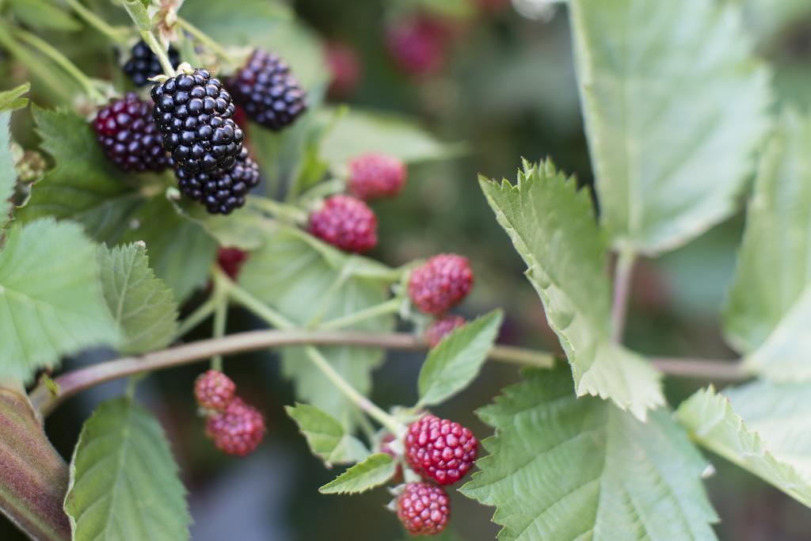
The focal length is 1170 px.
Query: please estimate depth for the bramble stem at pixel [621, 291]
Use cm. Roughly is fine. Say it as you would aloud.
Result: thirty-five centimetres
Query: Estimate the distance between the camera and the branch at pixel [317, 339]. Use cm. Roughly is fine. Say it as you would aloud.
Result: thirty centimetres
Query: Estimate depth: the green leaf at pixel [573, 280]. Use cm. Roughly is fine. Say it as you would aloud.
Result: twenty-nine centimetres
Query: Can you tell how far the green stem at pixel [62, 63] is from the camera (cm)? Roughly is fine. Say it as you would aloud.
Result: twenty-eight centimetres
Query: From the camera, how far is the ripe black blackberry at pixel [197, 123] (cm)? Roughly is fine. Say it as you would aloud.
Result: twenty-five centimetres
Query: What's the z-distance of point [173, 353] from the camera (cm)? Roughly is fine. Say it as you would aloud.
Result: twenty-eight centimetres
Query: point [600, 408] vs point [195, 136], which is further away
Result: point [600, 408]
